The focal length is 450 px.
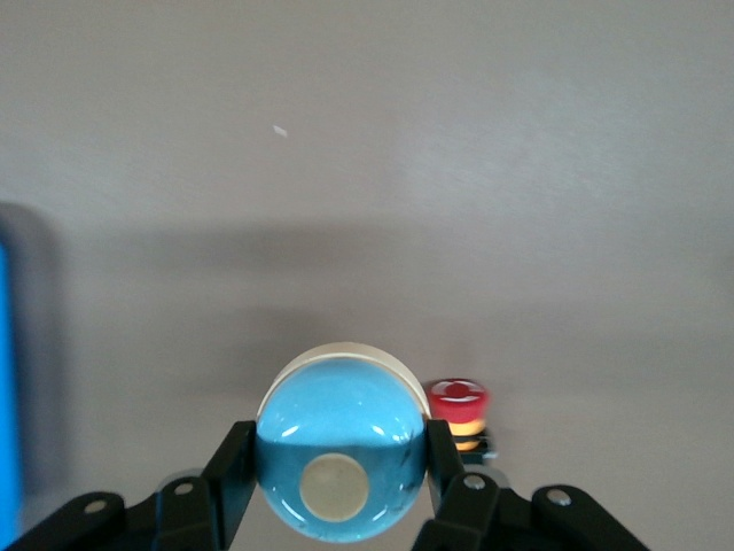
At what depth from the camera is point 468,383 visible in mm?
292

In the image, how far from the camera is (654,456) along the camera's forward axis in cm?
30.3

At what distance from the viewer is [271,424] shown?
0.136 metres

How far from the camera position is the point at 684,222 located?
27.8 cm

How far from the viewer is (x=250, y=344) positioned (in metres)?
0.306

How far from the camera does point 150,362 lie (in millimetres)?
312

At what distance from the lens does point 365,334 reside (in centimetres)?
30.0

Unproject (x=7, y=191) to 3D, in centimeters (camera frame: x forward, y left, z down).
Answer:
(29.7, 24.5, -5.8)

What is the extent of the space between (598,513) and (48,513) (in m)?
0.399

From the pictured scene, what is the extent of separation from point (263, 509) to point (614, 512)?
252mm

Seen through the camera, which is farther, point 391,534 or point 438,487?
point 391,534

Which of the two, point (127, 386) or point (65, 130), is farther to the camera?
point (127, 386)

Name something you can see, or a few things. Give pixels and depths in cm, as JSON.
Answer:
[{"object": "red-and-yellow push button", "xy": [457, 410], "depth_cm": 27.1}]

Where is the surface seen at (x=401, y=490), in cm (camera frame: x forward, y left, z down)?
(13.3, -1.0, 6.4)

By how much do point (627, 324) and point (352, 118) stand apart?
0.732 ft

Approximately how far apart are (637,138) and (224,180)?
0.262 m

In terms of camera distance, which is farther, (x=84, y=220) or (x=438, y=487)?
(x=84, y=220)

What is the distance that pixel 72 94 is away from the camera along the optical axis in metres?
0.285
